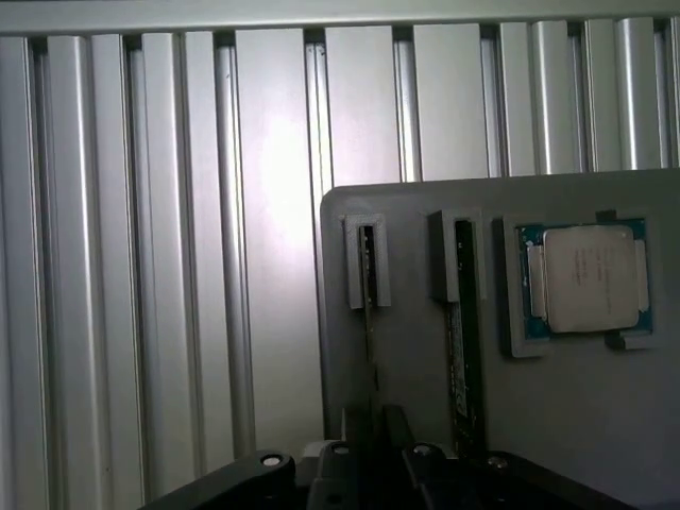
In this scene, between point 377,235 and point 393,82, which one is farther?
point 393,82

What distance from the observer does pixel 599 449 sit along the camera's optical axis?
17.9cm

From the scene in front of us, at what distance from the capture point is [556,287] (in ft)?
0.544

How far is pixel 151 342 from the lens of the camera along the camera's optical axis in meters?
0.182

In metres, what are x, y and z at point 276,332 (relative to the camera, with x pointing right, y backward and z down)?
(-0.027, -0.182, 0.031)

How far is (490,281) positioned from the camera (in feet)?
0.583

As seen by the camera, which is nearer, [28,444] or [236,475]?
[236,475]

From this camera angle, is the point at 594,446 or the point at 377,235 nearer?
the point at 377,235

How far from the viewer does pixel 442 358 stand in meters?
0.178

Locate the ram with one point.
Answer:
(368,319)

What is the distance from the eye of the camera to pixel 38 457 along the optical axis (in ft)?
0.578

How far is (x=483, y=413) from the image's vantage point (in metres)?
0.158

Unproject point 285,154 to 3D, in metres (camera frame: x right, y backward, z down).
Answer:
(-0.024, -0.184, -0.046)

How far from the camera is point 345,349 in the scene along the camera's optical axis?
0.178 m

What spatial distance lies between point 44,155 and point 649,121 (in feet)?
0.896

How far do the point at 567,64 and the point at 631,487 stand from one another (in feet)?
0.625

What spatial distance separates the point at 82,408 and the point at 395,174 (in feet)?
0.555

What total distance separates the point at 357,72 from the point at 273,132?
46 mm
